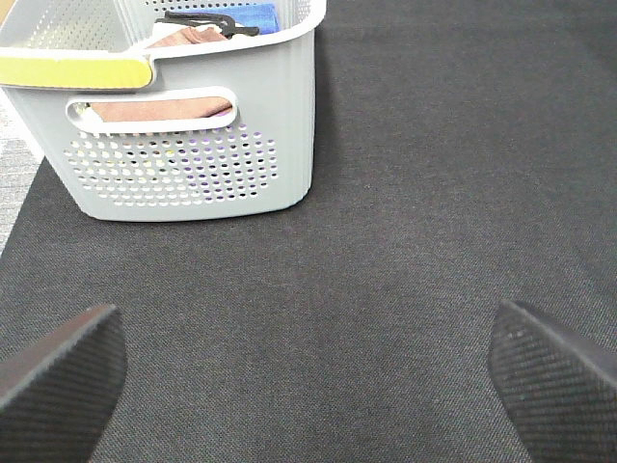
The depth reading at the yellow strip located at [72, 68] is 28 cm.
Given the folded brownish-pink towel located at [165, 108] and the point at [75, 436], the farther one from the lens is the folded brownish-pink towel located at [165, 108].
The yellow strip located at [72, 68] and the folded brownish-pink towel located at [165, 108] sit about 6 cm from each other.
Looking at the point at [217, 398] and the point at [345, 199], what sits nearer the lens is the point at [217, 398].
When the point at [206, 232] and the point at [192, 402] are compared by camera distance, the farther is the point at [206, 232].
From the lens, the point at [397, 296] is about 37 cm away.
